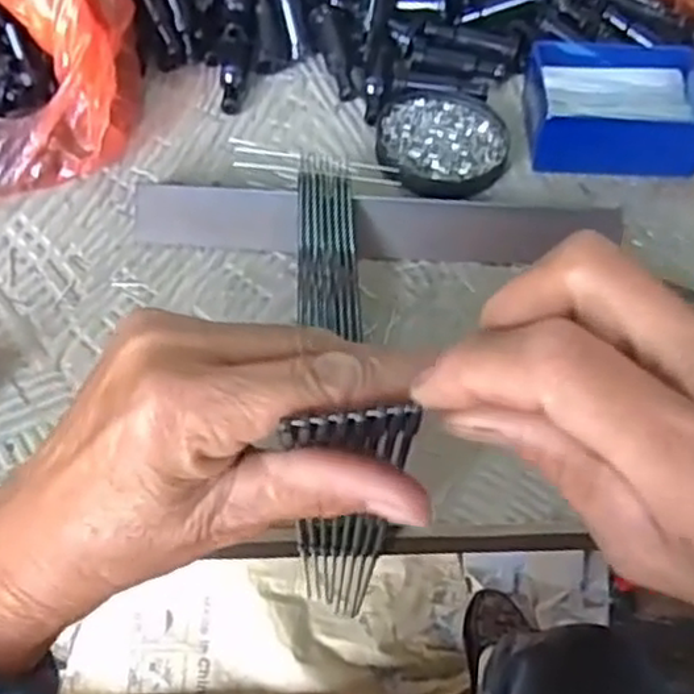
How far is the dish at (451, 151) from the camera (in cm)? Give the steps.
Endpoints: (375, 144), (509, 144)
Real size ≈ 8.7 cm
Size in pixels = 509 - 375 = 134 px
Focal length ≈ 880 px
Distance from the camera = focal length * real size / size in pixels = 880 * 8.7 / 134 = 57.1 cm
